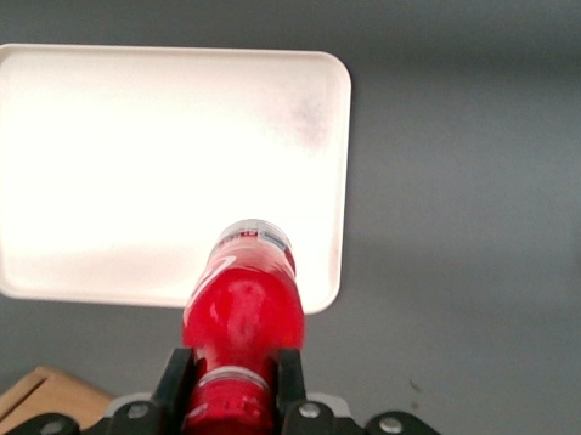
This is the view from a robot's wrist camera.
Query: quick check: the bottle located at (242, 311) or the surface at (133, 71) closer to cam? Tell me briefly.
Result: The bottle located at (242, 311) is closer.
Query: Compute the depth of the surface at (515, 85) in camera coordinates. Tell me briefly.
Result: Maybe 48.4cm.
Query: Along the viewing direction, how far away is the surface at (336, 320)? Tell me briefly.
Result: Maybe 51.2cm.
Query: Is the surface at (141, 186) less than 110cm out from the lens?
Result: yes
